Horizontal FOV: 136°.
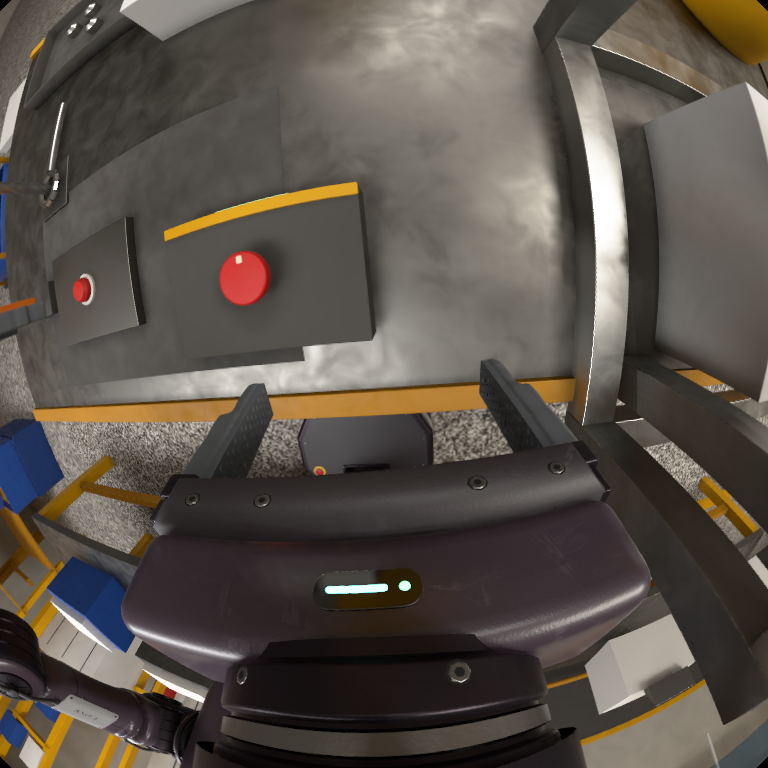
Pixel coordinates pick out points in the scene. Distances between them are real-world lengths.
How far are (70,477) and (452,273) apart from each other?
11.258ft

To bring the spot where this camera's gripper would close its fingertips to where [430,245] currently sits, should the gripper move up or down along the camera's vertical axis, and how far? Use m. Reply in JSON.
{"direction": "up", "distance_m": 0.170}

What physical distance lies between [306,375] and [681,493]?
481mm

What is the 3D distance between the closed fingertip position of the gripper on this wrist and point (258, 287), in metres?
0.22

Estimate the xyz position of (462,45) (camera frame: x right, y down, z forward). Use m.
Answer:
(0.106, -0.458, 0.253)

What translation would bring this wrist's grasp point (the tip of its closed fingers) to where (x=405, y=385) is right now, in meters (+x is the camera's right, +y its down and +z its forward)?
(0.034, 0.000, 0.266)

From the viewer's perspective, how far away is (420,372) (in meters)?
0.42

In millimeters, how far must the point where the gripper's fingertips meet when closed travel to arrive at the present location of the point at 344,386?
276

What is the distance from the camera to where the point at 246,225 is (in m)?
0.32

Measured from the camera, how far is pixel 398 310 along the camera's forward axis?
0.40m

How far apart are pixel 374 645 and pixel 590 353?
1.365 ft

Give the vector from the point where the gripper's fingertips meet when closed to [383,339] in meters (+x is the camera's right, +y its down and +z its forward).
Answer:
(0.005, -0.059, 0.246)

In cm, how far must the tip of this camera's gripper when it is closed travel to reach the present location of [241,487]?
9.8

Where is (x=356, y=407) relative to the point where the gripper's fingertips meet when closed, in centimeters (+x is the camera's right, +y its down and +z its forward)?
(-3.1, 2.9, 26.5)

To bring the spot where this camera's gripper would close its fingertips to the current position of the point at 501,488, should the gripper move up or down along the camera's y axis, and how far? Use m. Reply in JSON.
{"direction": "down", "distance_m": 0.021}

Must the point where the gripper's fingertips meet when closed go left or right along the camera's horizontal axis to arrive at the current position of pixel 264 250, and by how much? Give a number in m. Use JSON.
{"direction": "left", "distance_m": 0.131}

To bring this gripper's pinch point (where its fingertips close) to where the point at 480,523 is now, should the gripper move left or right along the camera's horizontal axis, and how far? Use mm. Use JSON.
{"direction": "right", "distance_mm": 25}

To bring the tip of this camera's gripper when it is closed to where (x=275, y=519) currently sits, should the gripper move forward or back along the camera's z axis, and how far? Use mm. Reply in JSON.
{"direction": "back", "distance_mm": 100}

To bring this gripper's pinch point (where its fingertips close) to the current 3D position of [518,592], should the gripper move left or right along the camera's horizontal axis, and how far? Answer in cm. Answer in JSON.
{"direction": "right", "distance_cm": 2.8}

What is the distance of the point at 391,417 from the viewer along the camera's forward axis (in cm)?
111.5
